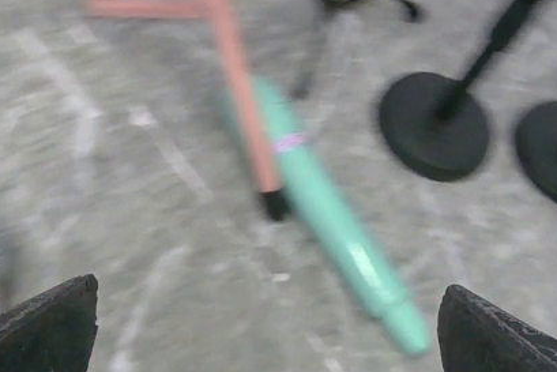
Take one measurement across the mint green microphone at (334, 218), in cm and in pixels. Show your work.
Actual size ≈ 3.1 cm
Opposite edges: (313, 232), (351, 208)
Size in pixels = √((351 - 313)² + (232 - 208)²) = 45 px
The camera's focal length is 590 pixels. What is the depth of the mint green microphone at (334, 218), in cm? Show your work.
Depth = focal length × actual size / size in pixels = 590 × 3.1 / 45 = 40.6 cm
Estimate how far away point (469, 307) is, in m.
0.125
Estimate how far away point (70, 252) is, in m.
0.385
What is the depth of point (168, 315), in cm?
38.1
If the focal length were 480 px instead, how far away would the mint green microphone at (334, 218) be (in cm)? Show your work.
Depth = focal length × actual size / size in pixels = 480 × 3.1 / 45 = 33.1 cm
